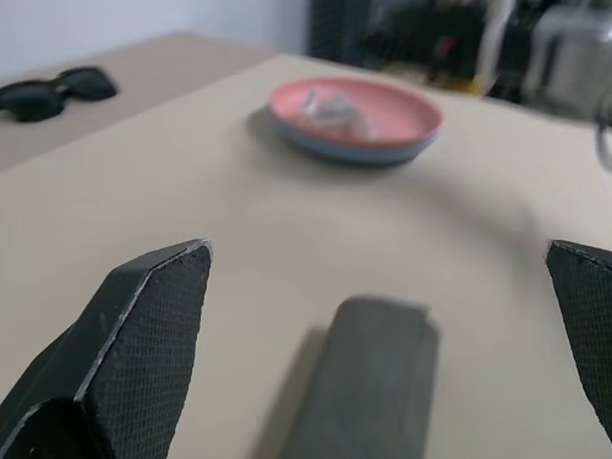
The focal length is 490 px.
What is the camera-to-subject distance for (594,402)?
8.2 centimetres

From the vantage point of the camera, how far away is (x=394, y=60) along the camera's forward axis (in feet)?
1.268

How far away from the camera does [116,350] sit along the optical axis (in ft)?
0.215

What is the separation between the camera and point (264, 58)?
0.771m

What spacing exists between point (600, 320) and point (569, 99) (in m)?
0.326

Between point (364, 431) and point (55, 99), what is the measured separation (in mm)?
492

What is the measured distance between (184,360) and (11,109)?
20.45 inches

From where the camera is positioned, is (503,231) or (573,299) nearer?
(573,299)

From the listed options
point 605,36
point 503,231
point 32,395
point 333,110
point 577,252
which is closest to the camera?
point 32,395

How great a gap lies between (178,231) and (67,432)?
0.318 meters

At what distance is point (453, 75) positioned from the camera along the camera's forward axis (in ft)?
1.195

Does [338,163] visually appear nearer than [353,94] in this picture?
Yes

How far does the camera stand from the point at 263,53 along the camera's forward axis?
78.8cm

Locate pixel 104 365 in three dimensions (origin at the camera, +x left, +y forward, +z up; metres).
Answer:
(0.025, 0.063, -0.017)

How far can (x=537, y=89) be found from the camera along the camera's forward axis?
35.4 cm

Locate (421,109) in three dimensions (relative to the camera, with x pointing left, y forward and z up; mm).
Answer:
(-137, 563, 143)

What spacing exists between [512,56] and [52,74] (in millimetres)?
569

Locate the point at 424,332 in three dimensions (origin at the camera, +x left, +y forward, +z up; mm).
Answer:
(-63, 257, -55)

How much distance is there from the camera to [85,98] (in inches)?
22.17

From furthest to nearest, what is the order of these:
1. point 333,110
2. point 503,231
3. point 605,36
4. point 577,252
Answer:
point 333,110 → point 503,231 → point 605,36 → point 577,252

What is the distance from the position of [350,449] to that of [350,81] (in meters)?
0.496

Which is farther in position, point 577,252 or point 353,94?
point 353,94

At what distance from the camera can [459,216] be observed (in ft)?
1.377
